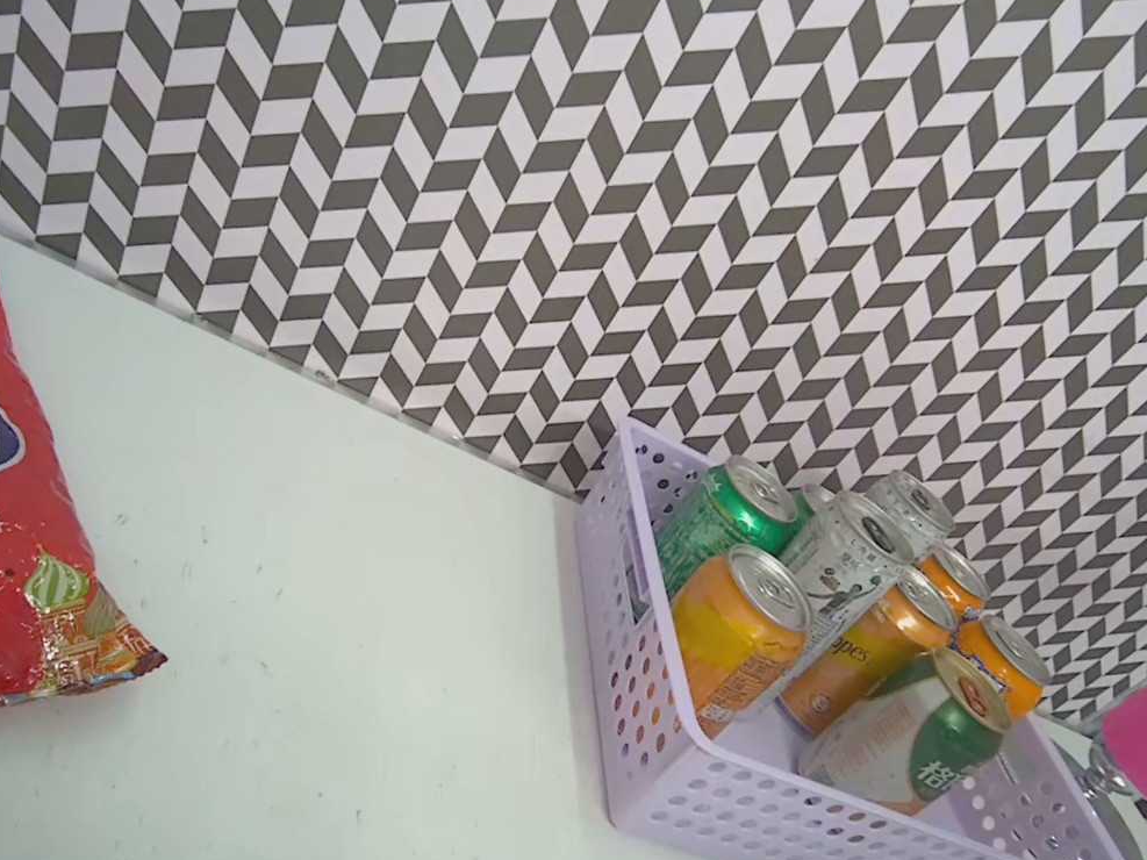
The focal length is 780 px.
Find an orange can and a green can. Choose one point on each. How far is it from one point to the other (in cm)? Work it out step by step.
Orange can: pixel (909, 623), depth ~ 46.7 cm
Green can: pixel (917, 735), depth ~ 42.9 cm
Gap in the image plane ~ 5.3 cm
Depth gap = 46.7 - 42.9 = 3.8 cm
Distance = sqrt(gap in the image plane**2 + depth gap**2) = sqrt(5.3**2 + 3.8**2) = 6.5 cm
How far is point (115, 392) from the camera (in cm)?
41.8
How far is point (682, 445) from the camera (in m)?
0.611
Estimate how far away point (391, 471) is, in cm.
49.9
